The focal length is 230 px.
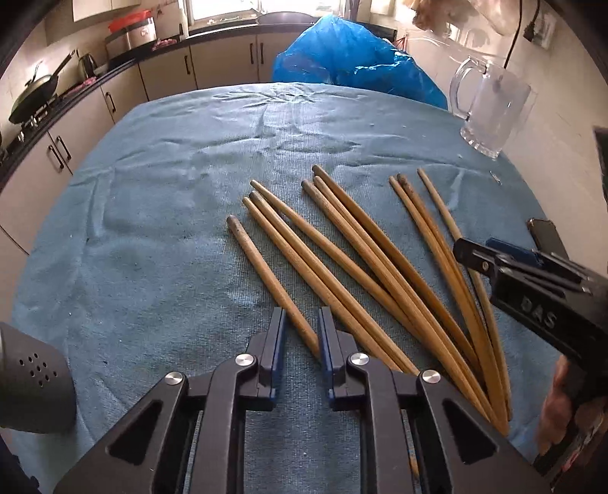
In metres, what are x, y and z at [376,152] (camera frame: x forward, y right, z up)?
(0.214, 0.075, 0.103)

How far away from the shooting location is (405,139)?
237 mm

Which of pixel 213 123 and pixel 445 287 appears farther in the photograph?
pixel 213 123

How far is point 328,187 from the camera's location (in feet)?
0.575

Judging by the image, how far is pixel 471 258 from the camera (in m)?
0.127

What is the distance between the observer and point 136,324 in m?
0.117

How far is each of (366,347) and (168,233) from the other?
0.508 feet

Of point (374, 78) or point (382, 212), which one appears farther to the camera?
point (374, 78)

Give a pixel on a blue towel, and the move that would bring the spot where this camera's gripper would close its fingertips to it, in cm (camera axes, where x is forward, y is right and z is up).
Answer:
(171, 190), offset (4.5, -11.4, 9.0)

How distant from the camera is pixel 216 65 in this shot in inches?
34.97

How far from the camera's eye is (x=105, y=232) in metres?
0.150

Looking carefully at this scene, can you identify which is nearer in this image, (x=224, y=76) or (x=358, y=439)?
(x=358, y=439)

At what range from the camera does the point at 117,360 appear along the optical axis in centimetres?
10.2

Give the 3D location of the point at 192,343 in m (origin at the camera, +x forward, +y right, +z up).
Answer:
(0.116, -0.063, -0.051)

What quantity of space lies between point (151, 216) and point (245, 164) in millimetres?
94

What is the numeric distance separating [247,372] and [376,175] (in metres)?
0.187

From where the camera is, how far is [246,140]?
215 mm

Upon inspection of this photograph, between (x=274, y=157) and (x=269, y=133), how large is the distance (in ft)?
0.145
